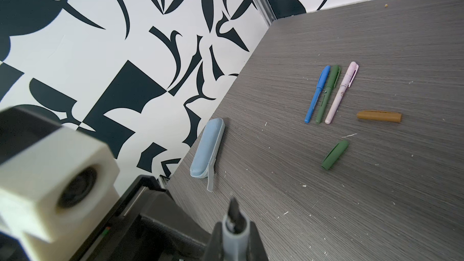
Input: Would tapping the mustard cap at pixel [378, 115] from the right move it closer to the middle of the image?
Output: Yes.
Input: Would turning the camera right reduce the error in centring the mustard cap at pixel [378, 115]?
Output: Yes.
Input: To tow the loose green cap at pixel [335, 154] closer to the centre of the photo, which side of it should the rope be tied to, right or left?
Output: Left.
